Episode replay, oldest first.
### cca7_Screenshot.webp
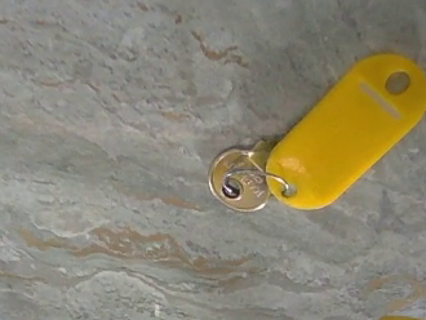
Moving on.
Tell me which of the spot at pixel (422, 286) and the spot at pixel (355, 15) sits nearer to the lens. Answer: spot at pixel (355, 15)
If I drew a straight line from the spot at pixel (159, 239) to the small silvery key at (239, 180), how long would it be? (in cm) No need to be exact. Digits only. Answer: 3
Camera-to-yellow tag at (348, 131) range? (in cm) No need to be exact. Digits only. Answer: 13
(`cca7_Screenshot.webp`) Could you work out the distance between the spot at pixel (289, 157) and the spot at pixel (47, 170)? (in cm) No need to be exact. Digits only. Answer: 7
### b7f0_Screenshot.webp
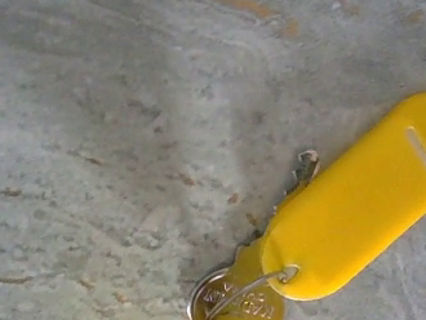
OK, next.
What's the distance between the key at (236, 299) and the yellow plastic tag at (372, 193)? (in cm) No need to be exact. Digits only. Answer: 3
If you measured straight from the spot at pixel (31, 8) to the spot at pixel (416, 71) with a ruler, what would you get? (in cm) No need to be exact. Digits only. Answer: 6
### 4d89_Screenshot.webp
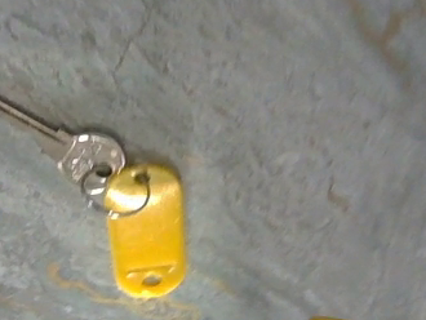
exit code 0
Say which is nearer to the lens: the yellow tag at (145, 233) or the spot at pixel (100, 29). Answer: spot at pixel (100, 29)
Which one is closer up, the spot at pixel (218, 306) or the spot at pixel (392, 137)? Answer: spot at pixel (392, 137)
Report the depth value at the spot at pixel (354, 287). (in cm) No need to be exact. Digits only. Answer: 18
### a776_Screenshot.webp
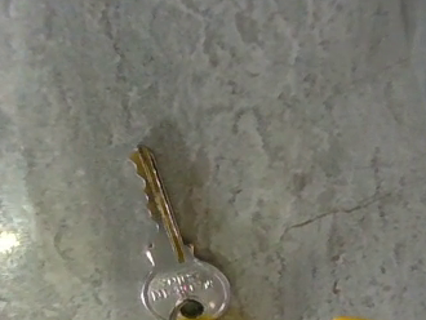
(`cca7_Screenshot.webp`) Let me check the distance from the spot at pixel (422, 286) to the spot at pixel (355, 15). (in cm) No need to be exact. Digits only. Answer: 8
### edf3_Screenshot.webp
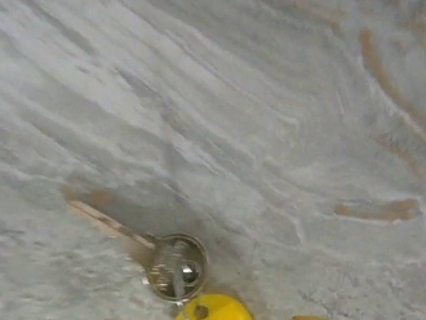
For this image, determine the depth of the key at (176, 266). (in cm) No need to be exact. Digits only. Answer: 14
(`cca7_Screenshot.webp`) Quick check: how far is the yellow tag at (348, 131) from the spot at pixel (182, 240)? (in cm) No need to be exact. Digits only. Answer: 6
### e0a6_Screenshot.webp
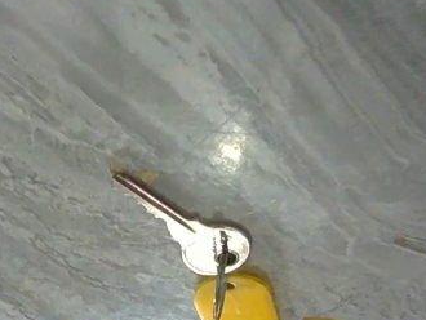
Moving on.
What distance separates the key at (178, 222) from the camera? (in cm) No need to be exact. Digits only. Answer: 13
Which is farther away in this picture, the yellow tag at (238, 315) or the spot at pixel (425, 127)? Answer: yellow tag at (238, 315)
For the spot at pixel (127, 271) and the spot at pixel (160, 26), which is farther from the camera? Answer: spot at pixel (127, 271)
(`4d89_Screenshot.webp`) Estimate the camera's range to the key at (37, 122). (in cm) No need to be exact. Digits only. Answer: 13
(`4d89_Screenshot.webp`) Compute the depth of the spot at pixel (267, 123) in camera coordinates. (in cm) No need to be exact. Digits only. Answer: 14
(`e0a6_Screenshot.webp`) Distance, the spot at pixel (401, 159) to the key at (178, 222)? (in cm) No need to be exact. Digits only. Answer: 5
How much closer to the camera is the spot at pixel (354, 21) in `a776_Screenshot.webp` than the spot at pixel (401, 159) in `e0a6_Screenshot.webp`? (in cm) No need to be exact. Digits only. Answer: 3
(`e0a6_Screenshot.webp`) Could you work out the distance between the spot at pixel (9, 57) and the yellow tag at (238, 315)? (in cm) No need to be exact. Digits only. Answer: 9
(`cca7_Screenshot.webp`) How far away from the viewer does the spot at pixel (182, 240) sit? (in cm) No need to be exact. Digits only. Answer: 16
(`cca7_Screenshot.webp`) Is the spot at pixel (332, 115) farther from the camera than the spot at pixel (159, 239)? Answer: No
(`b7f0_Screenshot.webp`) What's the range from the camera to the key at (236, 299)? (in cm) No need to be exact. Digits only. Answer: 10
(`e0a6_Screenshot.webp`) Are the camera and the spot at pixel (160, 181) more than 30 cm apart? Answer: No
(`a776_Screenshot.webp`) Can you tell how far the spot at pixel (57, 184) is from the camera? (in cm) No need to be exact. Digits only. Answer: 9
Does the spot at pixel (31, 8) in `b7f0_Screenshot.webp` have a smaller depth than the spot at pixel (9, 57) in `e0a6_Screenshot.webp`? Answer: Yes
